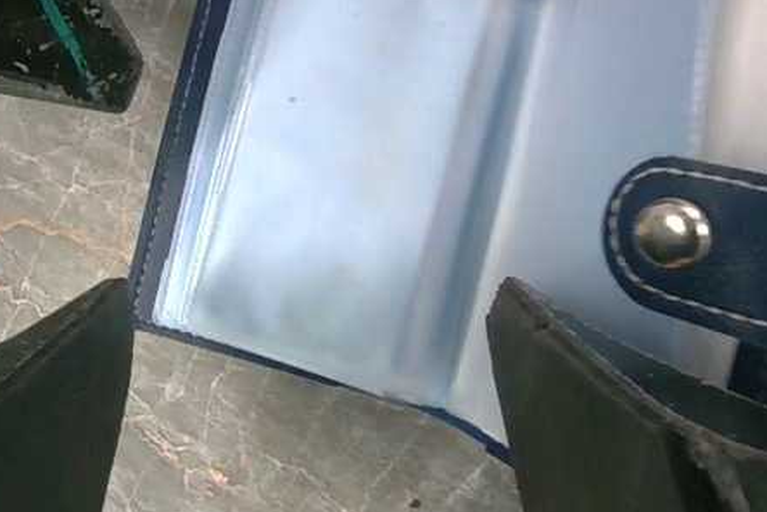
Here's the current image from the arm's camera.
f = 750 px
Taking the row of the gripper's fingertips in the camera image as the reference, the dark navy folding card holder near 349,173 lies above it.
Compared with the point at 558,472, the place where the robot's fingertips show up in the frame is higher.
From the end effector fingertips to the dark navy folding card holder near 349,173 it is 3.2 centimeters.
